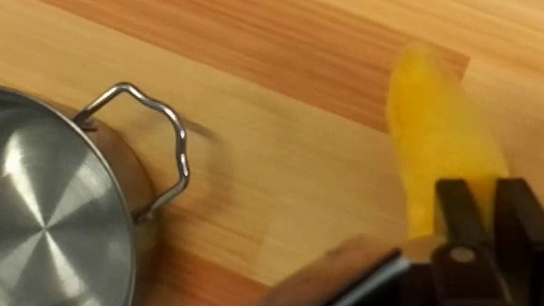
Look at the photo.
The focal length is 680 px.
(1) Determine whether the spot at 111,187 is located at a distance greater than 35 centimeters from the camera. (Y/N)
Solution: N
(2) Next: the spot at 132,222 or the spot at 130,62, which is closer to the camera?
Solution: The spot at 132,222
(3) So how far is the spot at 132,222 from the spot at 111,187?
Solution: 3.7 centimeters
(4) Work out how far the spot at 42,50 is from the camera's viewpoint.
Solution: 24.9 centimeters
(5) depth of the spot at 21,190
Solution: 25.2 centimeters
